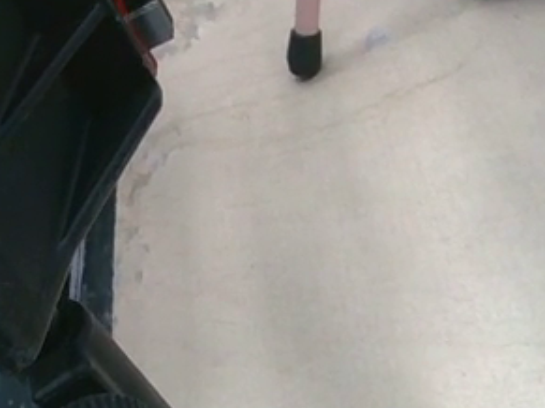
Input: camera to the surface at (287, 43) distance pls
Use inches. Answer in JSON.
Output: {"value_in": 20.6}
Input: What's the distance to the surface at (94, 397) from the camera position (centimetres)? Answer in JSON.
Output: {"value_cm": 13.9}
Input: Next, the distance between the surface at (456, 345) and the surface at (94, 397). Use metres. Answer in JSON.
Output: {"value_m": 0.236}
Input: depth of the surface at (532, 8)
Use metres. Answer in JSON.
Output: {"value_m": 0.438}
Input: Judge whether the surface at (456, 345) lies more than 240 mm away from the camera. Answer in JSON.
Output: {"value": true}
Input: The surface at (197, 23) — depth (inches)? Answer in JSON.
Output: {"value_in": 23.2}
